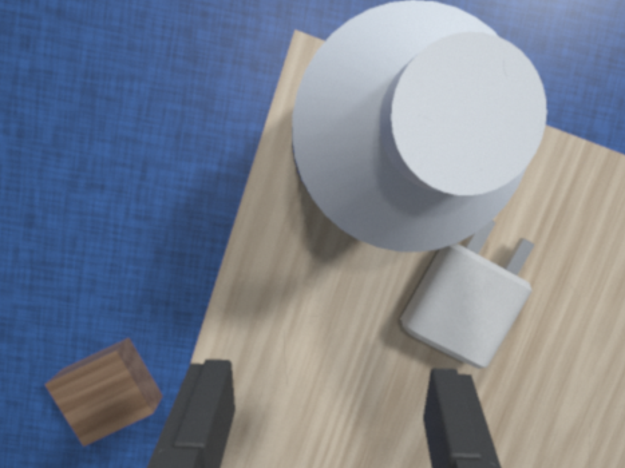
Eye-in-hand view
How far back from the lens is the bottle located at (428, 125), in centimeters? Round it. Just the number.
9
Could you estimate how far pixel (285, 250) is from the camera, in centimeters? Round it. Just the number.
23
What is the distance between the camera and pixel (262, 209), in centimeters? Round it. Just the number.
23
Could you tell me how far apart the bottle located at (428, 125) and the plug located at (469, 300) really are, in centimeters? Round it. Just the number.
14
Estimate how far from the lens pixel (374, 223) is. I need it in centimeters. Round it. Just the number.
13
